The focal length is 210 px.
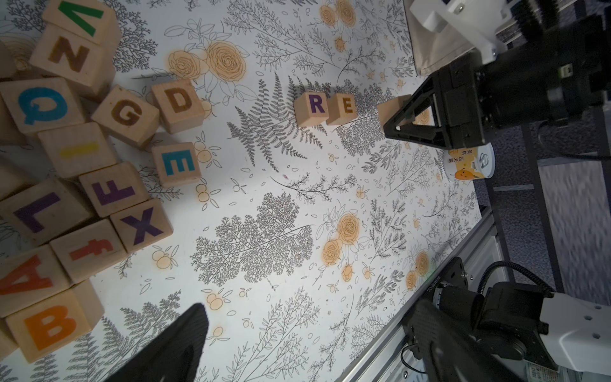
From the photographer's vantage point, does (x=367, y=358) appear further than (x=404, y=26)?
No

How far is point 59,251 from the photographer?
5.30 inches

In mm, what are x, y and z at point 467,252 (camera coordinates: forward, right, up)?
(472, 352, -130)

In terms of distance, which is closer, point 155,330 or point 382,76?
point 155,330

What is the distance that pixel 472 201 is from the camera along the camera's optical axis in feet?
1.639

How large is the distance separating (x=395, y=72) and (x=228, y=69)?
0.296 metres

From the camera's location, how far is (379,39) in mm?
366

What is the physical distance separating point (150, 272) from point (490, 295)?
1.435ft

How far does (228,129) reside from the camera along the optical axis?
0.224 meters

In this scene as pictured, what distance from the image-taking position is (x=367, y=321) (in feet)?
0.996

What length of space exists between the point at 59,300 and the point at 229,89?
0.202m

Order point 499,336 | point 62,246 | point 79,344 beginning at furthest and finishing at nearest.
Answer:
point 499,336 > point 79,344 > point 62,246

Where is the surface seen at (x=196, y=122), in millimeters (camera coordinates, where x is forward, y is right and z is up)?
(197, -102, 58)

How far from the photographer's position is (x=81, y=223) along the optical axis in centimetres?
14.5

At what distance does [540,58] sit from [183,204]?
29.5 centimetres

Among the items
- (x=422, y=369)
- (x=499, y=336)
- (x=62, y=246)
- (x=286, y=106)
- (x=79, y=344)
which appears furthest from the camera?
(x=422, y=369)

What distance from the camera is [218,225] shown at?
211 millimetres

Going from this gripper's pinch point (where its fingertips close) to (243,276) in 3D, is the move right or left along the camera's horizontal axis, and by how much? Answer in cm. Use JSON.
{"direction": "left", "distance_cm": 6.7}

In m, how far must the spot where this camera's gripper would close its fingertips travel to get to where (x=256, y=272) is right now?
0.147

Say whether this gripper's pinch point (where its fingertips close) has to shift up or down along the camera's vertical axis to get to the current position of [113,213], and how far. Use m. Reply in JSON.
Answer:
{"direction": "up", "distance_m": 0.035}

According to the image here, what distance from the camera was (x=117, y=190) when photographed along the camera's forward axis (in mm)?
152

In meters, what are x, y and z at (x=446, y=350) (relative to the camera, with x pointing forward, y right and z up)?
(0.069, 0.045, -0.049)

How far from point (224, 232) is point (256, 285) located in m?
0.063

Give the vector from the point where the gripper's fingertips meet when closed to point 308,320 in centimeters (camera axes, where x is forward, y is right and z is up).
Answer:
(16.0, 0.1, -9.5)

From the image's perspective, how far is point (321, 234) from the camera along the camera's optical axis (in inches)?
10.80

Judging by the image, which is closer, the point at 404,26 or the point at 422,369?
the point at 422,369

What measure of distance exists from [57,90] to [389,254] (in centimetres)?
38.6
